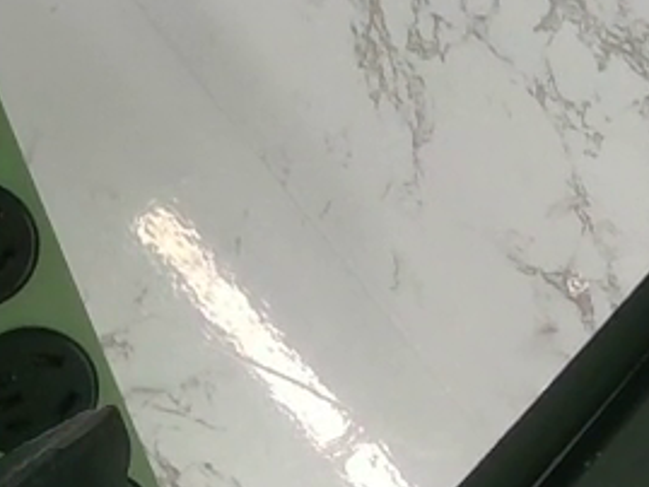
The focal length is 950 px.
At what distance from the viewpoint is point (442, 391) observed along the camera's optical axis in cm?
35.7

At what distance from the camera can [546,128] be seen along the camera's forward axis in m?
0.38

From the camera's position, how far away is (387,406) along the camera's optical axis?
0.35 m

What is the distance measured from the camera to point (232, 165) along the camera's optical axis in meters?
0.33

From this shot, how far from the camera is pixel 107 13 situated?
1.052 ft

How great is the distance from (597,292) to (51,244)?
22.1 centimetres

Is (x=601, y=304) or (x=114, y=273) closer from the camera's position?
(x=114, y=273)

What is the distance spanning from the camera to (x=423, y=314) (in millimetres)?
356

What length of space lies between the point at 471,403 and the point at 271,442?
3.24 inches

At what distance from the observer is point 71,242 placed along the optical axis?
1.018ft

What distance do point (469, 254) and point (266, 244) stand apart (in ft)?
0.27

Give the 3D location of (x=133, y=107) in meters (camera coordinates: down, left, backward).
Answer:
(-0.044, 0.062, -0.322)

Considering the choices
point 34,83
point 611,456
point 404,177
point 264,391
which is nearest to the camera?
point 34,83

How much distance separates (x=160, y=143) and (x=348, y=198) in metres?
0.07

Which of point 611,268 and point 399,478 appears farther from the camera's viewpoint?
point 611,268

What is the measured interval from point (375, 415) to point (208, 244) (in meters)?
0.09

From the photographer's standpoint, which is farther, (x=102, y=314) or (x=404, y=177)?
(x=404, y=177)

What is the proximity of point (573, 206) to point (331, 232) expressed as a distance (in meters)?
0.11

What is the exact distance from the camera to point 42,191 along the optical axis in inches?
12.13

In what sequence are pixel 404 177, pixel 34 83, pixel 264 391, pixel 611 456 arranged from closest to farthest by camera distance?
pixel 34 83
pixel 264 391
pixel 404 177
pixel 611 456

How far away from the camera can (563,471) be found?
1.244 feet

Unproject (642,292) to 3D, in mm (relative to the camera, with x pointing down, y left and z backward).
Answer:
(22, -139, -403)

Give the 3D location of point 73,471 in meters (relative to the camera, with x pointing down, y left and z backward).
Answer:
(0.030, 0.033, -0.125)
